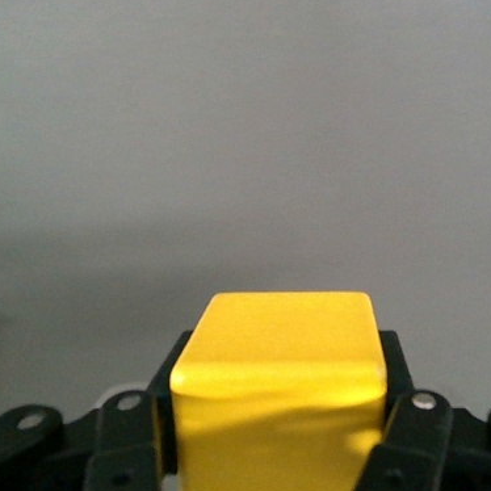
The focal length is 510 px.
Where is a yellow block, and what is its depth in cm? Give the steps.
Position in the image: (280, 376)
Edge pixels: (172, 395), (385, 395)
Span in the image = 385 - 172 = 213 px
Real span ≈ 4.8 cm
Distance from the camera = focal length · real span / span in the image = 510 · 4.8 / 213 = 11.5 cm
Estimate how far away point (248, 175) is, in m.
0.48
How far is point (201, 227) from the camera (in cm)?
49.5
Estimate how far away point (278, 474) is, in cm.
11.5
